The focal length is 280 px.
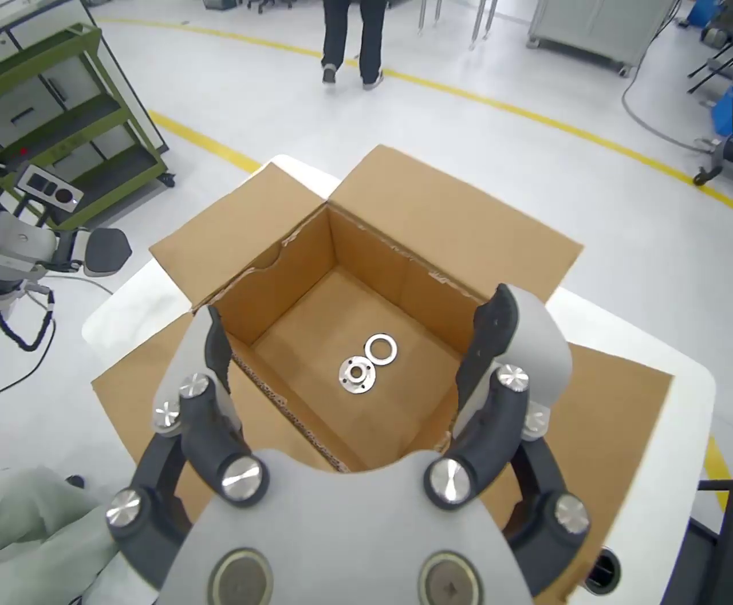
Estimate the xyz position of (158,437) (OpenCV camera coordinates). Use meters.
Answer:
(-0.057, 0.043, 0.077)

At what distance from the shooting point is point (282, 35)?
2.655 meters

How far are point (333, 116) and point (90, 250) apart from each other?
2003mm

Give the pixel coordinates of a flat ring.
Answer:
(382, 348)

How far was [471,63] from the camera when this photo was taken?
7.497 feet

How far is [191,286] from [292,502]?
351mm

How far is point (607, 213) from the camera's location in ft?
4.662

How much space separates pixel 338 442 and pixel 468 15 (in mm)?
4457

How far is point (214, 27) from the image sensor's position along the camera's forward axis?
2847 millimetres

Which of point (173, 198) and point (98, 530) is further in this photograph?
point (173, 198)

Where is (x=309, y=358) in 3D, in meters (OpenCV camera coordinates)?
(-0.075, 0.109, 0.449)

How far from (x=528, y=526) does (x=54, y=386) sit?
5.286 feet

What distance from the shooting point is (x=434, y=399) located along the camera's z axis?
40.9cm

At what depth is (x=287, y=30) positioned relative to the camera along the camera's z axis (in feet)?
8.902

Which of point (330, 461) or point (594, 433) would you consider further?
point (330, 461)

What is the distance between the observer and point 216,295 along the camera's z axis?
1.117 ft

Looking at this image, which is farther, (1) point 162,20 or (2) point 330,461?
(1) point 162,20

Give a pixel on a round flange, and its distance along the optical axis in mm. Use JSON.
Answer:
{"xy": [354, 374], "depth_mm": 425}

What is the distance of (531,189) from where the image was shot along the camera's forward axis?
152.0 cm
